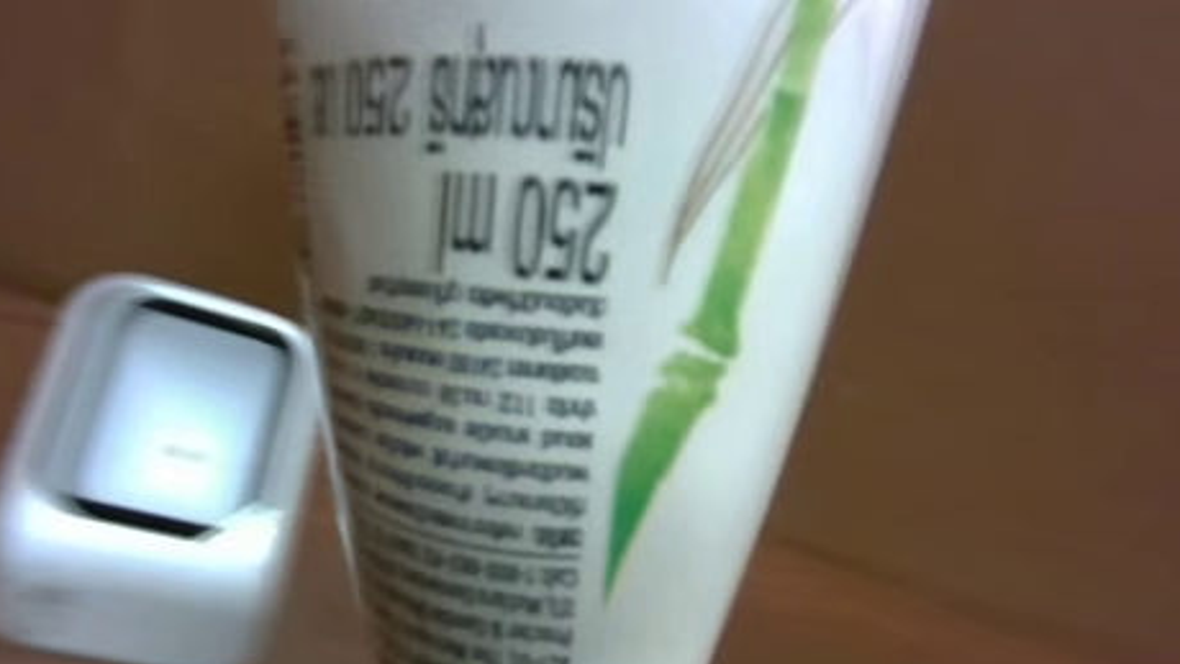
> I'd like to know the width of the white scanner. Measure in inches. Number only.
3.8
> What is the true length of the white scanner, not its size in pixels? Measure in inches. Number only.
5.5
